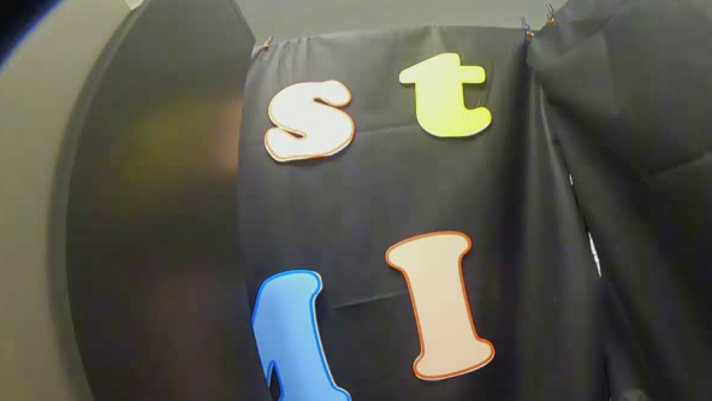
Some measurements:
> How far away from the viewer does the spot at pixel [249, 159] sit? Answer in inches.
Its depth is about 31.5 inches.
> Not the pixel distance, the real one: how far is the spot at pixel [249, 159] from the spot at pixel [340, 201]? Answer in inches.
It's about 9.0 inches.
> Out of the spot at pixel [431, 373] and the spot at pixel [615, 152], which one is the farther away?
I think the spot at pixel [431, 373].
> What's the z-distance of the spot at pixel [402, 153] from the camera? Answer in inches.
32.0 inches, roughly.
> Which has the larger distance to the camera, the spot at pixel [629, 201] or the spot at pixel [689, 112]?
The spot at pixel [629, 201] is farther.
